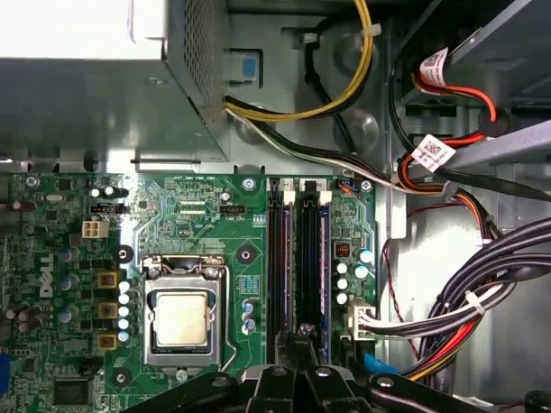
the motherboard at pixel (193,207) depth: 9 inches
depth at the processor socket at pixel (181,316): 8 inches
the surface at (339,23) depth: 9 inches
nearer of the surface at (86,257) and the surface at (518,1): the surface at (518,1)
distance the surface at (80,207) to the processor socket at pixel (181,316): 4 inches
